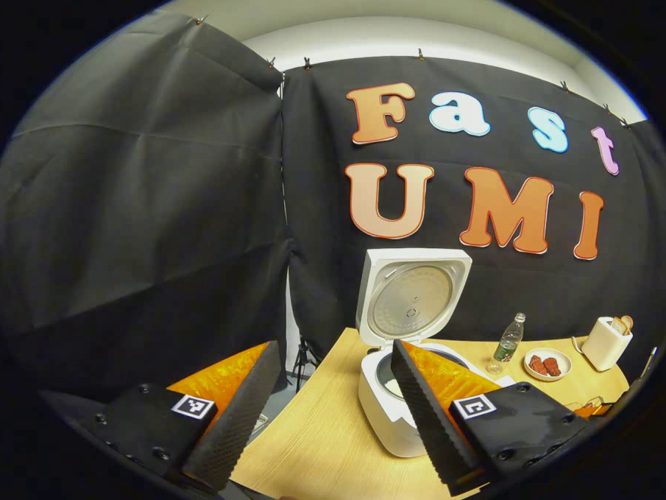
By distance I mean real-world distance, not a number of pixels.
est. distance the spot at pixel [349, 97] to the spot at pixel [349, 252] = 72.5 cm
farther object (the spot at pixel [349, 252] | the spot at pixel [513, 241]) = the spot at pixel [349, 252]
additional distance the spot at pixel [349, 97] beyond the spot at pixel [215, 220] = 16.8 cm
depth at the spot at pixel [279, 333] = 98.2 cm
viewer distance to the spot at pixel [347, 120] = 78.7 cm
the spot at pixel [313, 242] camera range = 95.0 cm
